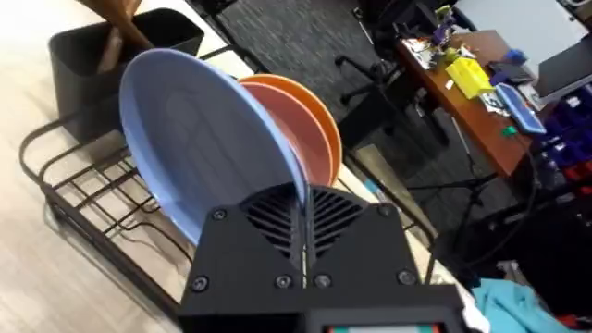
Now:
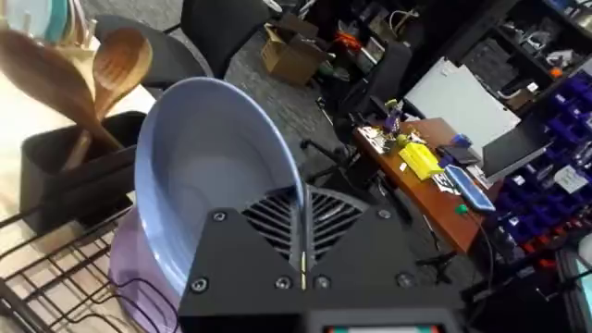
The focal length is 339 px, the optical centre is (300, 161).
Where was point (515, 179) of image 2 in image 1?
[569, 101]
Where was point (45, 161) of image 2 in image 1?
[76, 62]
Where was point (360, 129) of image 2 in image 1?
[404, 41]
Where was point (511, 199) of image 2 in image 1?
[561, 123]
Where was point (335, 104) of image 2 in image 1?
[371, 16]
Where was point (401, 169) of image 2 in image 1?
[447, 87]
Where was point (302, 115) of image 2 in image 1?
[338, 28]
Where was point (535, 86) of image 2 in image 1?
out of view
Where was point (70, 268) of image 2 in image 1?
[118, 178]
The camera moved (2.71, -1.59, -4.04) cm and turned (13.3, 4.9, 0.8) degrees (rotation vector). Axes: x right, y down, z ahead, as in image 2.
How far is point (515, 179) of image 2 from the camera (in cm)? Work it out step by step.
Match in image 1: (569, 101)
Lens distortion: small
Without the rotation = (569, 101) rotated by (-13.3, -4.9, -0.8) degrees = (521, 178)
Disparity in x = 521 − 515 = 6 px, too small to triangulate
Depth ≈ 324.7 cm
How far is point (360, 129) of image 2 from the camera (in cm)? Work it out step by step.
Match in image 1: (404, 41)
Lens distortion: small
Without the rotation = (404, 41) rotated by (-13.3, -4.9, -0.8) degrees = (367, 125)
Disparity in x = 367 − 360 = 7 px, too small to triangulate
Depth ≈ 151.4 cm
